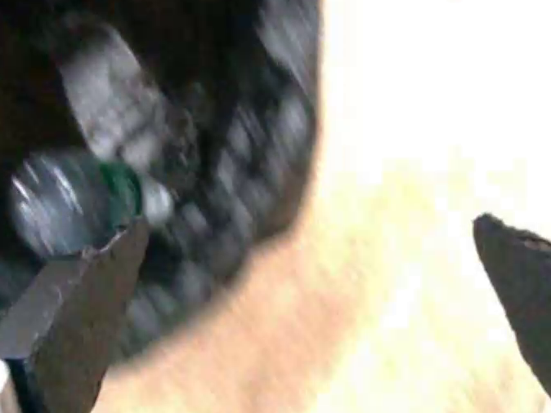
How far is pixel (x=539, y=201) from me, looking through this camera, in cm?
It's about 46.5 centimeters away.
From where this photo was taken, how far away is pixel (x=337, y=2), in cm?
It's roughly 68.6 centimeters from the lens.
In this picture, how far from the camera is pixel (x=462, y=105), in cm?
The depth is 54.8 centimeters.
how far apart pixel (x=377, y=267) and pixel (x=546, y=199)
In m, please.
0.212 meters
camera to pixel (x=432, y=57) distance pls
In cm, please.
60.0 centimeters, roughly.
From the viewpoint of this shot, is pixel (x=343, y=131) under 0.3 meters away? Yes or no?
no
